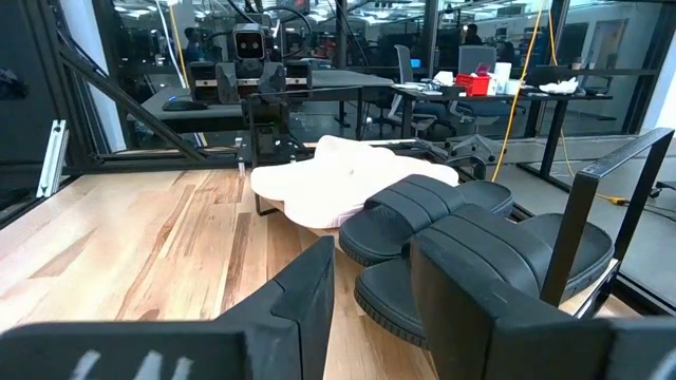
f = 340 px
Robot self-check: advance 150 millimeters in gripper direction; still short of the black slide at (418, 200)? Yes or no?
Answer:
yes
The pink slide at (324, 185) — how far ahead of the fingertips along the approach axis? Roughly is fine. Answer in a sentence.
Answer:
Along the tool axis, the pink slide at (324, 185) sits beyond the tool tip by 333 millimeters.
Sideways adjustment for the pink slide at (324, 185)? Roughly is fine. Answer in a sentence.
Answer:
With respect to the gripper tips, the lateral displacement of the pink slide at (324, 185) is 38 millimeters left.
